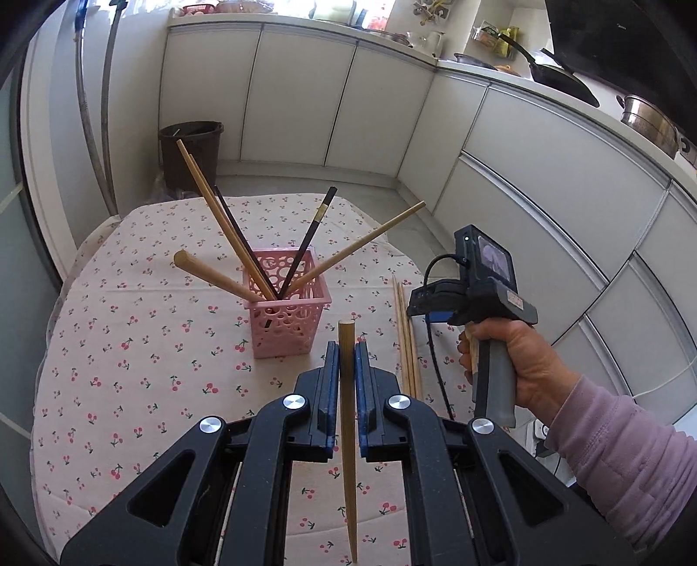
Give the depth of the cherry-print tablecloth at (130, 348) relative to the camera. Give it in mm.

Roughly 233 mm.

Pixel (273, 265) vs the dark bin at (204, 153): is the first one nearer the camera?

Yes

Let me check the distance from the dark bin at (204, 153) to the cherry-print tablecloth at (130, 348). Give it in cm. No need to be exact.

Just about 79 cm.

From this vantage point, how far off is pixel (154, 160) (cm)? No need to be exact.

About 81 cm from the camera.

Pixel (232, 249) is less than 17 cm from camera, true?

No

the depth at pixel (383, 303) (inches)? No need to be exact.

The depth is 16 in.

